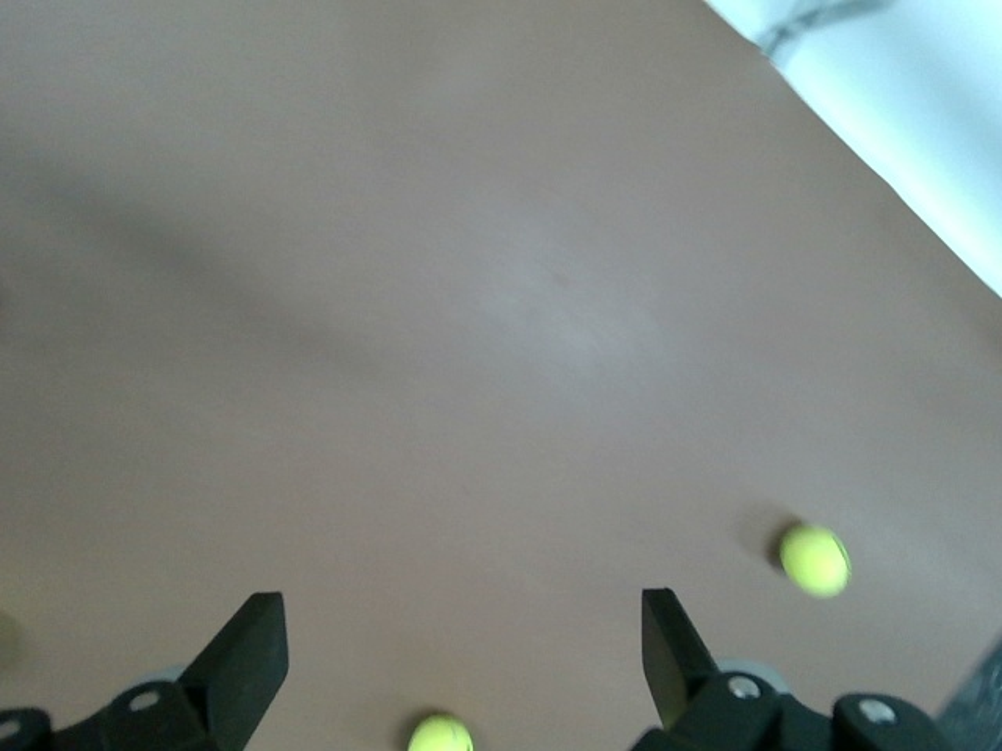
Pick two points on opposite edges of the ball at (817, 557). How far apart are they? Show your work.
Real span ≈ 6.6 cm
Edge pixels: (793, 582), (836, 538)
Span in pixels = √((836 - 793)² + (582 - 538)²) = 62 px
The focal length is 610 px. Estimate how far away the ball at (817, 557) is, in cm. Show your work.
Depth = focal length × real span / span in pixels = 610 × 6.6 / 62 = 64.9 cm
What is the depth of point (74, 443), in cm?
52.5
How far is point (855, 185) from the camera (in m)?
0.616
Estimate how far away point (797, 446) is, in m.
0.668
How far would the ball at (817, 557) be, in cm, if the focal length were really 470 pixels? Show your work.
Depth = focal length × real span / span in pixels = 470 × 6.6 / 62 = 50.0 cm
